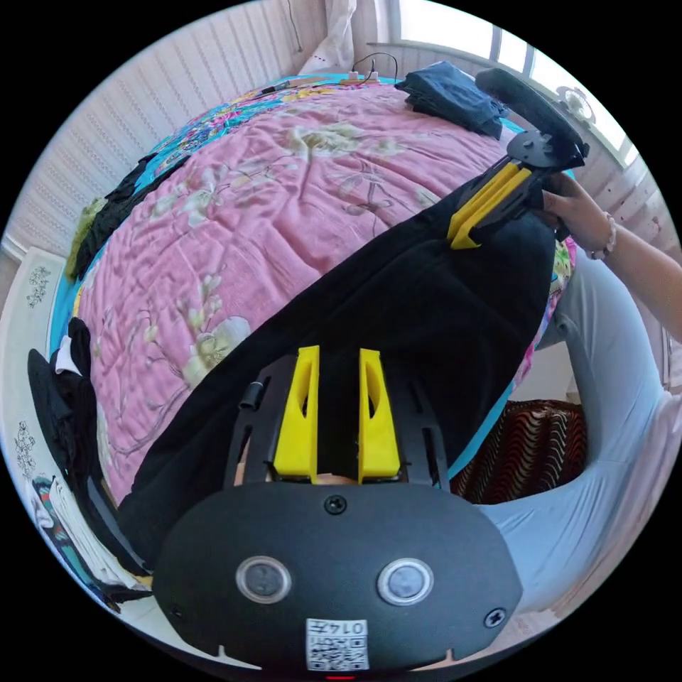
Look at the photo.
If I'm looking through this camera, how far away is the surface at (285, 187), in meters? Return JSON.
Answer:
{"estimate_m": 0.269}
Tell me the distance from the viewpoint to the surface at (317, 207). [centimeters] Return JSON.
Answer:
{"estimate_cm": 24.9}
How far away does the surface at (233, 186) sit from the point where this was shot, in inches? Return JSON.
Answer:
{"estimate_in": 11.2}
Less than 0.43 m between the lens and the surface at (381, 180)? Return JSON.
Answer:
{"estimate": true}
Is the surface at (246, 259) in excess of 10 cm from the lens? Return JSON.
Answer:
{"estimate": true}
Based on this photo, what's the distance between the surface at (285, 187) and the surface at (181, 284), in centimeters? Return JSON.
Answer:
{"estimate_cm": 23.4}
